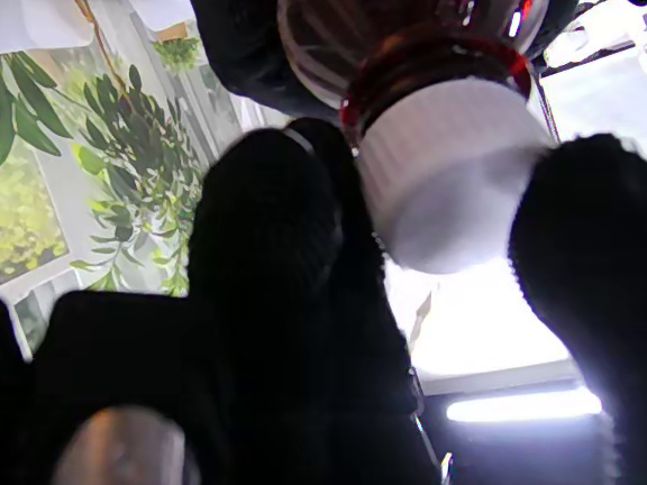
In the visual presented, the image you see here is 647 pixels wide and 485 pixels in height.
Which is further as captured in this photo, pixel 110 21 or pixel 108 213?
pixel 110 21

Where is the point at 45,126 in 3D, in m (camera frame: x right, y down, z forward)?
(-0.308, -0.130, 0.634)

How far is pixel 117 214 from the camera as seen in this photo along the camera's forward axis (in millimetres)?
731

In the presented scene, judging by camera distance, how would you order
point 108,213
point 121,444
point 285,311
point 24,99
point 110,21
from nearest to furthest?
point 121,444 < point 285,311 < point 24,99 < point 108,213 < point 110,21

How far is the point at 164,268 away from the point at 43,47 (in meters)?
0.321

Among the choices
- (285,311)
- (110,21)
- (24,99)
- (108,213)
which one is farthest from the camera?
(110,21)

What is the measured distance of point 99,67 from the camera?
76.7cm

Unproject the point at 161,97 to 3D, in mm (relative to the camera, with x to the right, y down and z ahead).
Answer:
(-253, -228, 924)

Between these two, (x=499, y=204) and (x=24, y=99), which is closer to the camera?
(x=499, y=204)

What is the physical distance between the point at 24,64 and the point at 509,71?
64.6 cm

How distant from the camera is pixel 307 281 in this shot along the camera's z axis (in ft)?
0.267

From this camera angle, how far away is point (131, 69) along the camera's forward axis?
852 millimetres

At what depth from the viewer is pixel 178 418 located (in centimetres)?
6.0

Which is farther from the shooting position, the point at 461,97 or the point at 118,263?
the point at 118,263

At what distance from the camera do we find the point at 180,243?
0.855 metres

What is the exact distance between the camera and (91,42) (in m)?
0.761

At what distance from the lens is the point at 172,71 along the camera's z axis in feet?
3.224

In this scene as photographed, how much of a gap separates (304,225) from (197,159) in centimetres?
93.0

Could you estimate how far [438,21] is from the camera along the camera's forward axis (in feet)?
0.363

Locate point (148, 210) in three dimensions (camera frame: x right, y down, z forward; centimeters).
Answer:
(-23.5, -4.3, 80.1)

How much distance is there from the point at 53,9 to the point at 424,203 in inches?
29.09

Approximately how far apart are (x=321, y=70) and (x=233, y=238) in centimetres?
5.9

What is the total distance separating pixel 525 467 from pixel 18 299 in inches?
114.35
